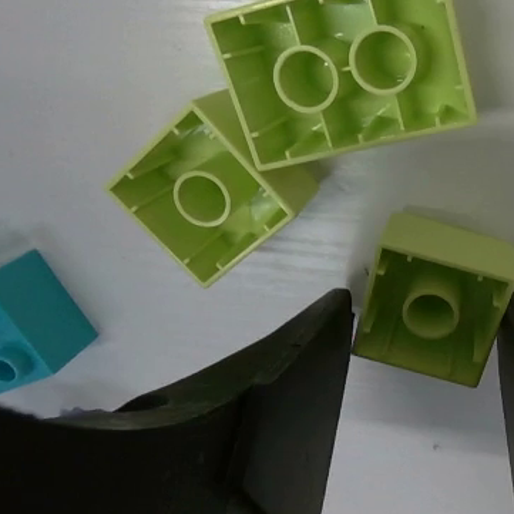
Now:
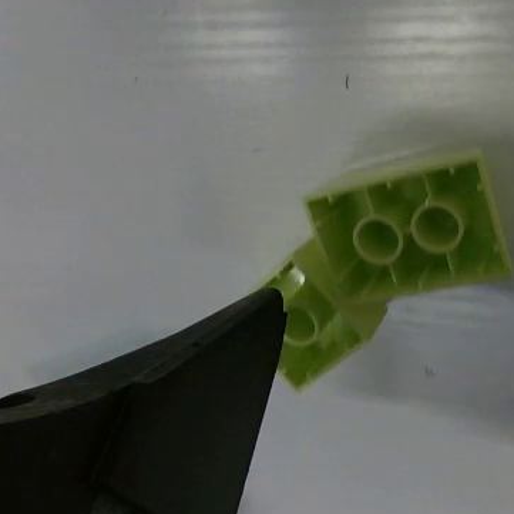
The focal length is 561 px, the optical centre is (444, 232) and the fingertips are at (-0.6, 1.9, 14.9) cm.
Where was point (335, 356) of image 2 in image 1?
[252, 241]
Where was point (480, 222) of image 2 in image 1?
[438, 52]
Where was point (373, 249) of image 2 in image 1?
[300, 91]
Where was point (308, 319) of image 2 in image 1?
[217, 192]
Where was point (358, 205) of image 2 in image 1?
[279, 28]
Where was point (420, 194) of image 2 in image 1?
[361, 12]
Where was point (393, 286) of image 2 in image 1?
[326, 144]
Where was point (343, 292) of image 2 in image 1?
[262, 154]
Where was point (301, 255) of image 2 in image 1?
[204, 102]
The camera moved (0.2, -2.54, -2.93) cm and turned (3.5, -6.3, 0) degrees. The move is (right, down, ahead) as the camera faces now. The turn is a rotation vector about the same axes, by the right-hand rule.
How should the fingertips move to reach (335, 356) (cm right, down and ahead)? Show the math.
Same point in image 1: (252, 241)
Lens distortion: small
Without the rotation = (252, 241) rotated by (-3.5, 6.3, 0) degrees = (318, 275)
Shift in y = 275 − 356 = -81 px
Pixels from centre = 275 − 232 = 43 px
Depth = (focal length × move down − pixels from centre × move ahead) / shift = (561 × (-2.54) − 43 × (-2.93)) / (-81) = (-1424.94 − (-125.99)) / (-81) = -1298.95 / (-81) = 16.0 cm
Right of the camera = (x − centre x) × depth / focal length = (335 − 444) × 16.0 / 561 = -3.1 cm
Down from the camera = (y − centre y) × depth / focal length = (356 − 232) × 16.0 / 561 = 3.5 cm
Offset = (right, down, depth) − fingertips = (-3.1, 3.5, 16.0) − (-0.6, 1.9, 14.9) = (-2.5, 1.6, 1.1) cm
Would the fingertips close on that exact spot? maybe
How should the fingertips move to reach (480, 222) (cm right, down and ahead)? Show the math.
Same point in image 1: (438, 52)
Lens distortion: small
Without the rotation = (438, 52) rotated by (-3.5, 6.3, 0) degrees = (499, 88)
Shift in y = 88 − 222 = -134 px
Pixels from centre = 88 − 232 = -144 px
Depth = (focal length × move down − pixels from centre × move ahead) / shift = (561 × (-2.54) − (-144) × (-2.93)) / (-134) = (-1424.94 − 421.92) / (-134) = -1846.86 / (-134) = 13.8 cm
Right of the camera = (x − centre x) × depth / focal length = (480 − 444) × 13.8 / 561 = 0.9 cm
Down from the camera = (y − centre y) × depth / focal length = (222 − 232) × 13.8 / 561 = -0.2 cm
Offset = (right, down, depth) − fingertips = (0.9, -0.2, 13.8) − (-0.6, 1.9, 14.9) = (1.5, -2.1, -1.1) cm
Would the fingertips close on that exact spot? no
